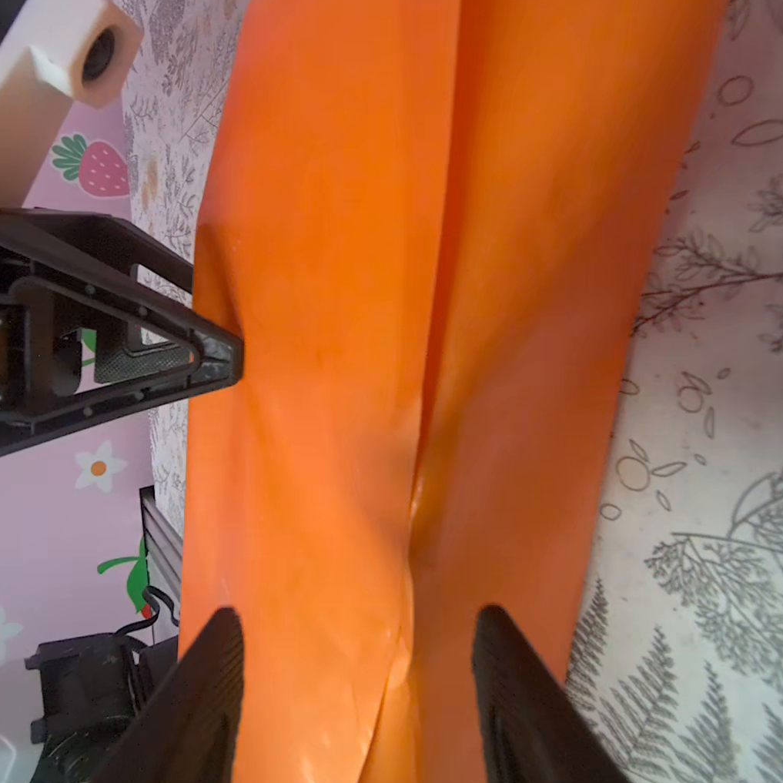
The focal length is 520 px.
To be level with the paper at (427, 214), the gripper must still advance 4.0 centimetres.
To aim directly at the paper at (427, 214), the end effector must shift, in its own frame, up.
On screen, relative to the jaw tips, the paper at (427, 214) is higher.
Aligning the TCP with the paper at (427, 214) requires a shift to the right.
